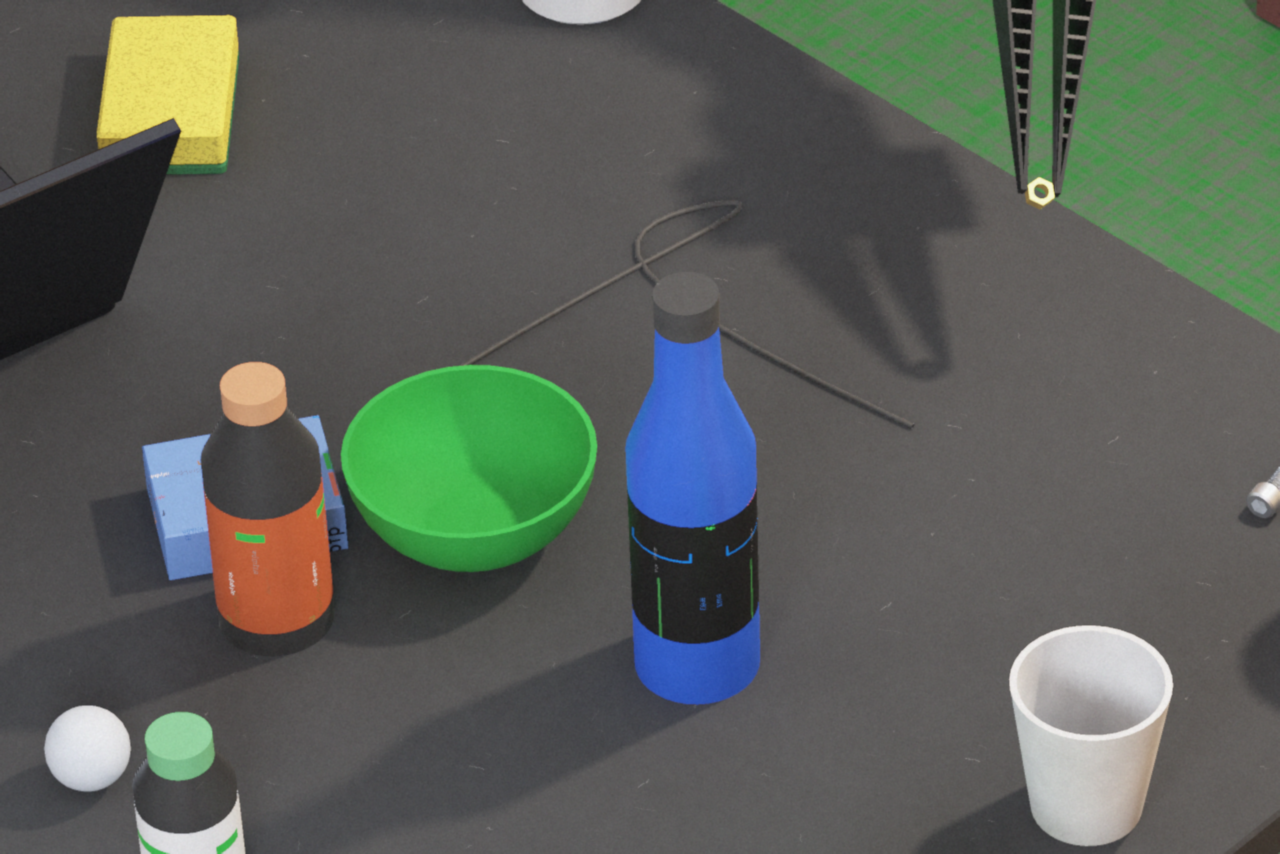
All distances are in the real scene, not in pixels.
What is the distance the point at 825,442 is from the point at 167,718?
42.3 centimetres

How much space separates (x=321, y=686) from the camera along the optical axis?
8.497 ft

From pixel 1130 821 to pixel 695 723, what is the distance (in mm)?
214

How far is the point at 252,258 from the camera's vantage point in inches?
111.24

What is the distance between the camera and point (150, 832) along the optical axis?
2.449 metres

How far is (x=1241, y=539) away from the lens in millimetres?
2647

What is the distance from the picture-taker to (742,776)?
253.8 cm

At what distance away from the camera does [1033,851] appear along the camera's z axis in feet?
8.191

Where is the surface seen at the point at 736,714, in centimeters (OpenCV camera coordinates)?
(4.6, 13.6, 256.8)

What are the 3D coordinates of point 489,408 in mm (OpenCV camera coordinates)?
(-74, -9, 2688)

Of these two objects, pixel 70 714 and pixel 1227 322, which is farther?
pixel 1227 322

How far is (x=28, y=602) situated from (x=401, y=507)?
0.617 feet

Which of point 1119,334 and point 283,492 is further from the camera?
point 1119,334

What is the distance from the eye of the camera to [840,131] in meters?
2.889

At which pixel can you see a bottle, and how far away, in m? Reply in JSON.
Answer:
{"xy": [692, 510], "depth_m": 2.489}

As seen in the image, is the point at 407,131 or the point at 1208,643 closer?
the point at 1208,643

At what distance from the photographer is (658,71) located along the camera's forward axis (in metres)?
2.931

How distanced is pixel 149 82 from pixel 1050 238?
1.598 feet
